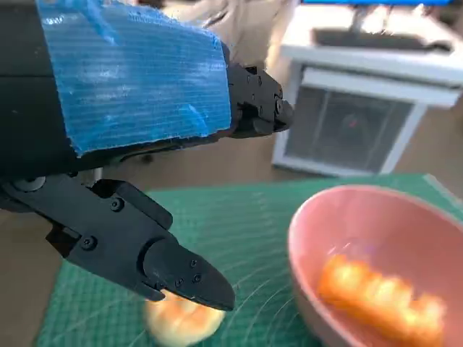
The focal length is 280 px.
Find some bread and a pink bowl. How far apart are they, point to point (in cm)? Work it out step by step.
Bread: at (179, 322), depth ≈ 24.7 cm
Pink bowl: at (386, 228), depth ≈ 33.7 cm
Difference in the image plane ≈ 24.1 cm
Depth difference = 33.7 − 24.7 = 9.0 cm
Distance = √(difference in the image plane² + depth difference²) = √(24.1² + 9.0²) = 25.7 cm
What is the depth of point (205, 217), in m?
0.399
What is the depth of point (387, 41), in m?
0.953
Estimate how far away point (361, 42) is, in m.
0.950
